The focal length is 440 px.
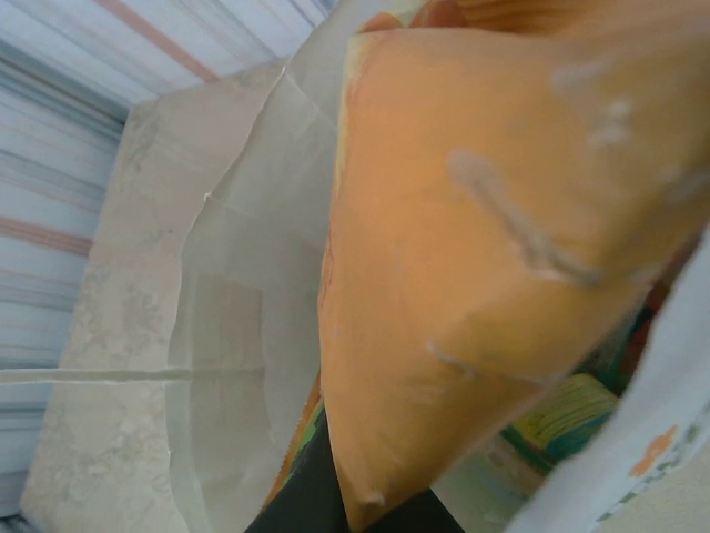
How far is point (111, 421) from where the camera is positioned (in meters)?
0.61

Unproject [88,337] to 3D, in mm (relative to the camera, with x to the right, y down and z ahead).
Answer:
(-428, 119, 703)

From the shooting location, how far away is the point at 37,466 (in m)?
0.69

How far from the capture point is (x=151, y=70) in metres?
0.68

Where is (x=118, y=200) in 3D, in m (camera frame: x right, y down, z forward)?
(-0.409, -0.111, 0.759)

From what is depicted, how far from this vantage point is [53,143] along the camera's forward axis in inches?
30.45

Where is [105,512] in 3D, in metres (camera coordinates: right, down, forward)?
(-0.326, 0.329, 0.573)

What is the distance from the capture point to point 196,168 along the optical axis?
2.124 feet

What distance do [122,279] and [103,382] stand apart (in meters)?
0.16

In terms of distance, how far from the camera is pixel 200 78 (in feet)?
2.25

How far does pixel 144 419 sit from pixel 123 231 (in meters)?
0.32

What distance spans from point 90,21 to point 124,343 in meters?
0.45

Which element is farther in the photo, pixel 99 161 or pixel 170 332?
pixel 99 161

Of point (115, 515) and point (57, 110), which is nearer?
point (115, 515)

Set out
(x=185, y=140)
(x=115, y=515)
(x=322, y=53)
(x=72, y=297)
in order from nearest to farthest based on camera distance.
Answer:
(x=322, y=53) → (x=115, y=515) → (x=185, y=140) → (x=72, y=297)

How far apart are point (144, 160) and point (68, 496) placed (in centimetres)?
52.8

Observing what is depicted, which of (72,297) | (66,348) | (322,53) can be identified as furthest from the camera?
(72,297)

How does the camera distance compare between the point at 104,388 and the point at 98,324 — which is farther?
the point at 98,324

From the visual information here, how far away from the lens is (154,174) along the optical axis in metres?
0.71

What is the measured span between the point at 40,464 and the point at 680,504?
83.6 centimetres

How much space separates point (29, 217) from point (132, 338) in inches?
12.83

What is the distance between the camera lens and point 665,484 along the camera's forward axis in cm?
27.3

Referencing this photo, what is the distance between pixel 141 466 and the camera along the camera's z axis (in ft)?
1.82
